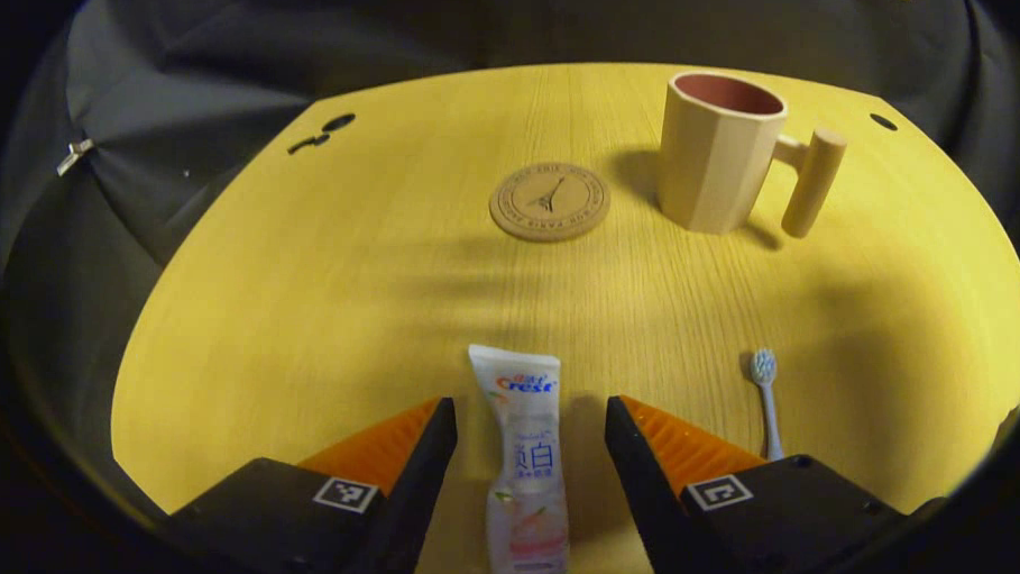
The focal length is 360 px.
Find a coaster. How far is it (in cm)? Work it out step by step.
Location: (553, 196)
Opposite edges: (490, 202), (607, 202)
Size in pixels = 607 - 490 = 117 px
Actual size ≈ 8.9 cm
Depth = focal length * actual size / size in pixels = 360 * 8.9 / 117 = 27.4 cm
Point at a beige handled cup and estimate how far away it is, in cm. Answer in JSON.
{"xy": [723, 143], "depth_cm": 17.8}
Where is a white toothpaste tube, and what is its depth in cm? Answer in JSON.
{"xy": [533, 381], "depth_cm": 16.6}
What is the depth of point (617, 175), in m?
0.290
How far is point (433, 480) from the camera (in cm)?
9.9
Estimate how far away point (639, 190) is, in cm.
27.4
